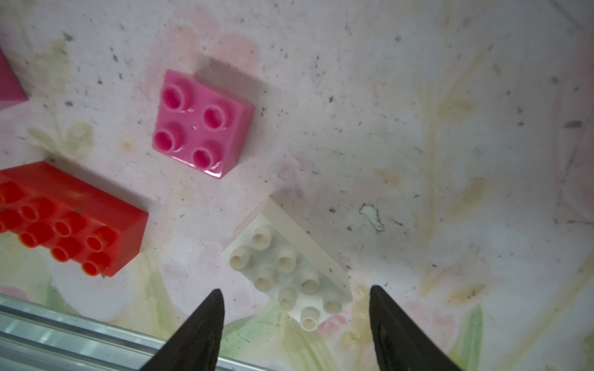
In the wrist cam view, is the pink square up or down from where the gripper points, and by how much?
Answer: 70 mm up
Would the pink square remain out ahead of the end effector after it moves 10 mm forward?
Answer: yes
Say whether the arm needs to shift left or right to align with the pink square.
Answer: left
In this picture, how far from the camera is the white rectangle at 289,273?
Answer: 101 mm
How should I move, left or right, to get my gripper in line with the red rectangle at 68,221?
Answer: left
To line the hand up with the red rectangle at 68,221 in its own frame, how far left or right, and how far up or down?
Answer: 109 mm left, 28 mm up
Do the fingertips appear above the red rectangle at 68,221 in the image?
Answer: no
